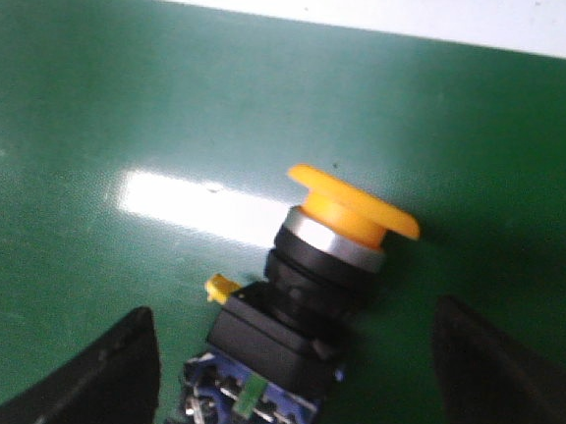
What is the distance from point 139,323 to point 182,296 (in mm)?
56

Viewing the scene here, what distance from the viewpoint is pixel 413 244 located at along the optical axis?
14.7 centimetres

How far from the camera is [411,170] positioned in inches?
5.84

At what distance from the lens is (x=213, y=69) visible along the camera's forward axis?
0.163m

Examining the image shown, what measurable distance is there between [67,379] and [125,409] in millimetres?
17

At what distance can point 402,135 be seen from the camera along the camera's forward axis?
0.150 metres

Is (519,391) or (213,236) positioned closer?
(519,391)

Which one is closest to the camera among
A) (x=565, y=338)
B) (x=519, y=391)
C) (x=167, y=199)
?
(x=519, y=391)

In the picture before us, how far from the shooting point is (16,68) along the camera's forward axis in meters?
0.177

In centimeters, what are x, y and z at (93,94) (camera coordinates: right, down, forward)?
(-6.6, -4.1, 17.0)

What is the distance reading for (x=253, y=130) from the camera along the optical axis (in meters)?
0.159

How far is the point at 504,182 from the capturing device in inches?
5.64

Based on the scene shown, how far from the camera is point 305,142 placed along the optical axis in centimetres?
15.5

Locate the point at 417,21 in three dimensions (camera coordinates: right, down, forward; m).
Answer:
(0.044, -0.062, 0.157)

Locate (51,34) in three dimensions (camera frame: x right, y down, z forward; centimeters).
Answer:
(-8.3, -6.4, 17.6)

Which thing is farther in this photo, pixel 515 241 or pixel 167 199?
pixel 167 199

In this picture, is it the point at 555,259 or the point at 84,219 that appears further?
the point at 84,219

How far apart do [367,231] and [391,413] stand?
59 mm

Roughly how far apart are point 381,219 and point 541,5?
0.308ft

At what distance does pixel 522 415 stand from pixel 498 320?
0.070m

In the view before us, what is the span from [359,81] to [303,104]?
19 millimetres

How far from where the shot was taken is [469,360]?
95 mm

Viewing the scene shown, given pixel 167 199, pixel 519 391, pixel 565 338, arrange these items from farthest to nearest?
pixel 167 199, pixel 565 338, pixel 519 391
